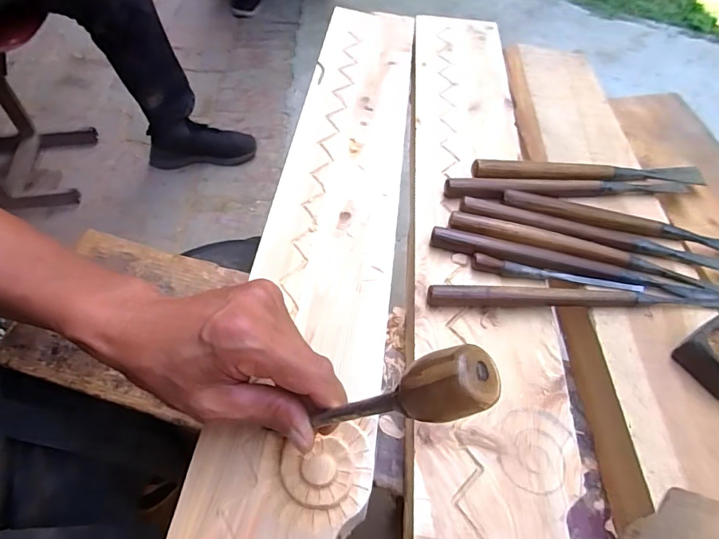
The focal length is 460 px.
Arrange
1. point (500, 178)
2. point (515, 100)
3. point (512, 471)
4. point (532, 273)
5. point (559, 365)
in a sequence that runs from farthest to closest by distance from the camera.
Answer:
1. point (515, 100)
2. point (500, 178)
3. point (532, 273)
4. point (559, 365)
5. point (512, 471)

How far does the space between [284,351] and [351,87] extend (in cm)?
39.3

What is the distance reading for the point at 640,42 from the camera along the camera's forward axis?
5.683 feet

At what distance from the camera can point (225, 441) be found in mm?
311

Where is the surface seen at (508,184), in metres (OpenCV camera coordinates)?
(0.145, -0.082, 0.442)

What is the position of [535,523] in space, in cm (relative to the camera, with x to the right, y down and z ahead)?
(11.4, 16.5, 29.8)

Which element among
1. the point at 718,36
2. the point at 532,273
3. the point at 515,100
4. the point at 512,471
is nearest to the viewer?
the point at 512,471

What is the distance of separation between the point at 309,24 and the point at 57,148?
970 mm

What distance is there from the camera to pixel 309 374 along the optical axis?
243 mm

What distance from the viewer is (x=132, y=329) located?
266 mm

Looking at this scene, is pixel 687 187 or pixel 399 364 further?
pixel 687 187

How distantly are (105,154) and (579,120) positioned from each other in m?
1.27

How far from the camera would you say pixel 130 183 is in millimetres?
1283

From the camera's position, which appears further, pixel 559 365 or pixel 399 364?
pixel 399 364

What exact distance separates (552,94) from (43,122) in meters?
1.50

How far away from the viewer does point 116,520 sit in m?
0.38

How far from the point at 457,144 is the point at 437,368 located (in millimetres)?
373

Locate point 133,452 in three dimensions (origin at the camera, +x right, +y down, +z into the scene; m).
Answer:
(-0.211, 0.171, 0.427)

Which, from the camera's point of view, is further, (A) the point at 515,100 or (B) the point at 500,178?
(A) the point at 515,100

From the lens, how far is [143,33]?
3.126ft

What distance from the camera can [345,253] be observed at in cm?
40.3

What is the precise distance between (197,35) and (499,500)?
1.74 meters

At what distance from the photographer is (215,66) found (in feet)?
5.11
